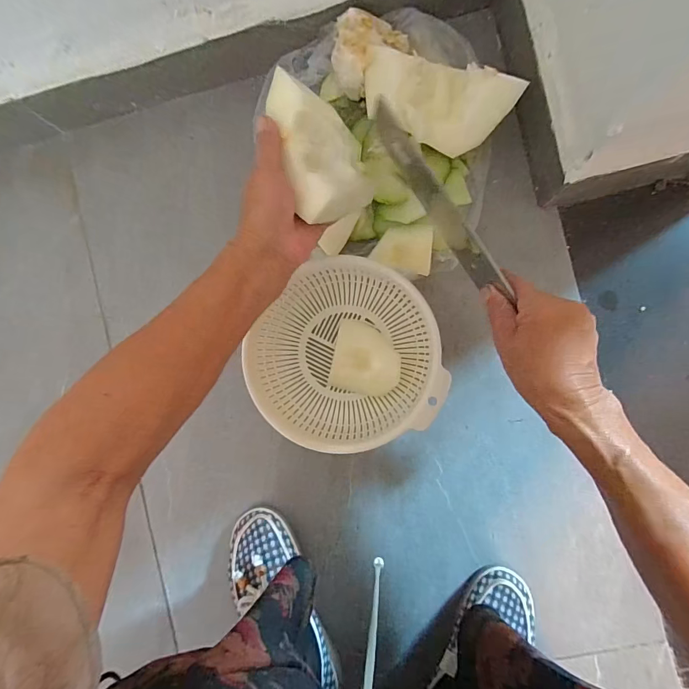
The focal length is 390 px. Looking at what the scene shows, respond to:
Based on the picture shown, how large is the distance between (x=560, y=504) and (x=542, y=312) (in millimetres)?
306

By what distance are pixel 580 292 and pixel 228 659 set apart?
0.51 m

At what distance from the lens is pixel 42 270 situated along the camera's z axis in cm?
53.3

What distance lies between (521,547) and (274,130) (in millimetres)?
537

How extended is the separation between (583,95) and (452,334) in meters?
0.27

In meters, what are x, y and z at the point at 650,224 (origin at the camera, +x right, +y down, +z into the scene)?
(0.375, -0.147, 0.482)

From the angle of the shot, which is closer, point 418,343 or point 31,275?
point 418,343

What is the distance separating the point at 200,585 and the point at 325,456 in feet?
0.78

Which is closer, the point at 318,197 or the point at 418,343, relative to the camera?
the point at 318,197

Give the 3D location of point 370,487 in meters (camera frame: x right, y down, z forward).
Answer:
(0.033, 0.182, 0.498)

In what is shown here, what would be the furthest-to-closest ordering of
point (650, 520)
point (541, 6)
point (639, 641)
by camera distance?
point (639, 641) > point (541, 6) > point (650, 520)

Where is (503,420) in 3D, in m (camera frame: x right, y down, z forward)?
(0.197, 0.094, 0.485)

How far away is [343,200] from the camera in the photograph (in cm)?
35.9

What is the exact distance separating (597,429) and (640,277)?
31.0 cm

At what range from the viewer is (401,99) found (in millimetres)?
417

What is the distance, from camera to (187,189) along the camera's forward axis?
52.3 cm

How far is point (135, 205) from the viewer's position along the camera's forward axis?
0.53 m

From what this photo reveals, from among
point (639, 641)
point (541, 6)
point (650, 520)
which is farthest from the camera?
point (639, 641)

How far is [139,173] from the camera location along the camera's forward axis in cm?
52.4

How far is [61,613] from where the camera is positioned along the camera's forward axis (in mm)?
164

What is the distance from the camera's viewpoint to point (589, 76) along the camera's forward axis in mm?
371

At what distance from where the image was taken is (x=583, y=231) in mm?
481

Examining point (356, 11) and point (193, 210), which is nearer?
point (356, 11)
